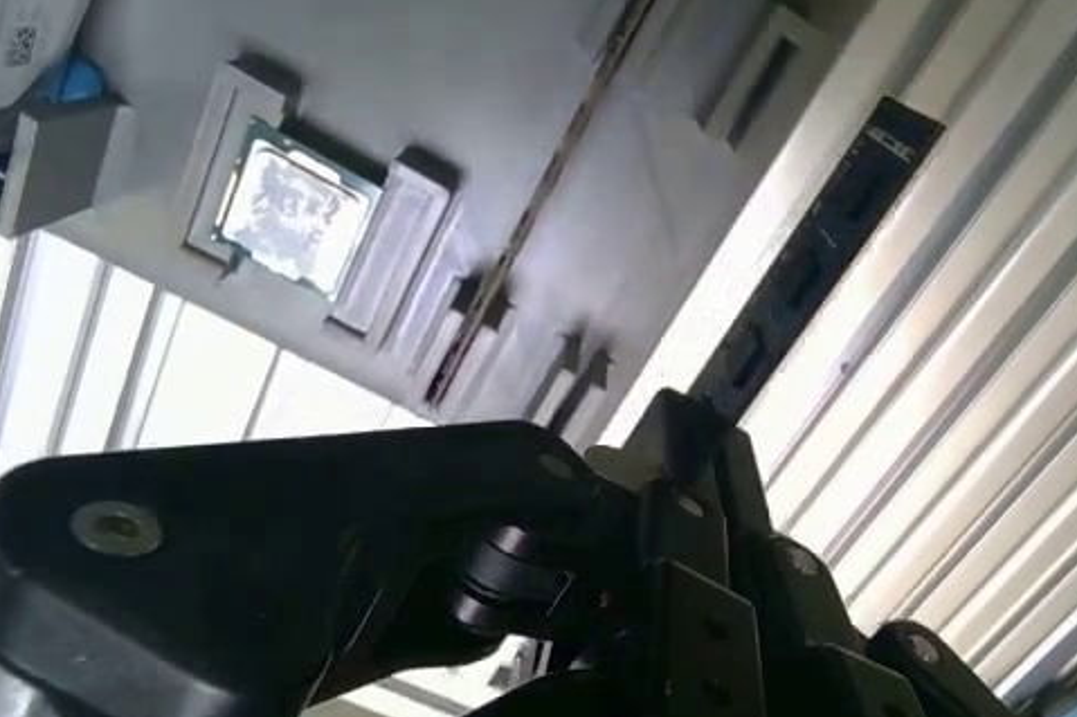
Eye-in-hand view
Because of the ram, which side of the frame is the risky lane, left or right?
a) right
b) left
a) right

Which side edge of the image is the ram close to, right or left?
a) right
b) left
a) right

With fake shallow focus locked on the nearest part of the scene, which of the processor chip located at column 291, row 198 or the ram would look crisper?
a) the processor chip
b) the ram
b) the ram

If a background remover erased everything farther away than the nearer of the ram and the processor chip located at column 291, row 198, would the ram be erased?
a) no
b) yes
a) no

